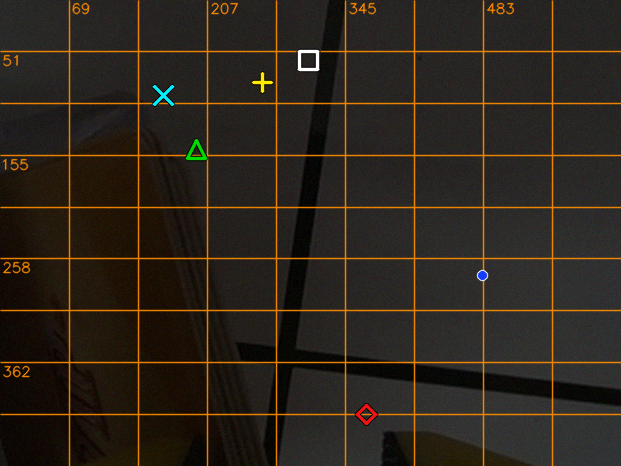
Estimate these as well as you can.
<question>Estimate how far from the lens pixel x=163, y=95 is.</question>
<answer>0.161 metres</answer>
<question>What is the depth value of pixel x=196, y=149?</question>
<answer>0.163 metres</answer>
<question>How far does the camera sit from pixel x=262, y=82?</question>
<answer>0.165 metres</answer>
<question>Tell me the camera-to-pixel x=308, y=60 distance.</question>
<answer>0.166 metres</answer>
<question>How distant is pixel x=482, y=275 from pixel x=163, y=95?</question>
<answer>0.081 metres</answer>
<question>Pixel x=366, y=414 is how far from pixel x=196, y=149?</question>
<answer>0.069 metres</answer>
